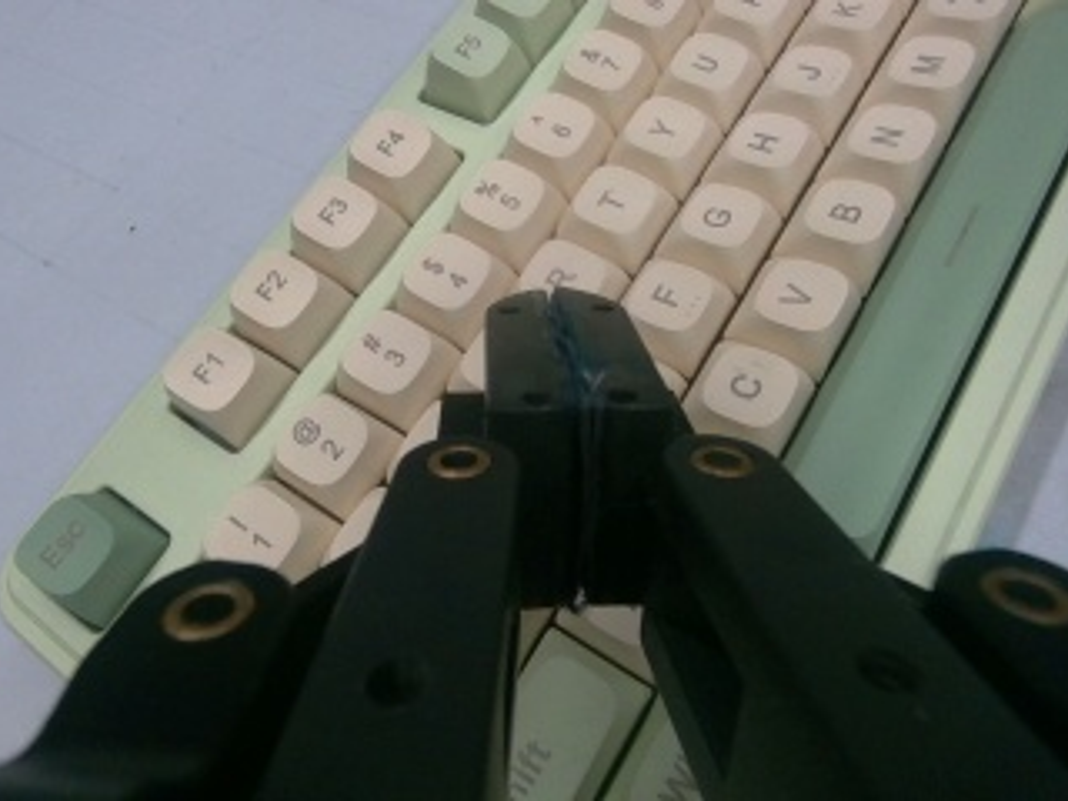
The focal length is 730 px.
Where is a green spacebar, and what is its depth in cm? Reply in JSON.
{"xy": [856, 452], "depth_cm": 10.9}
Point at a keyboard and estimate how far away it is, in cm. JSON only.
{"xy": [826, 175], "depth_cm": 13.2}
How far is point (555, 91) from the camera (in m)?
0.150
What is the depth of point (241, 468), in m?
0.132
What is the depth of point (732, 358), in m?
0.118
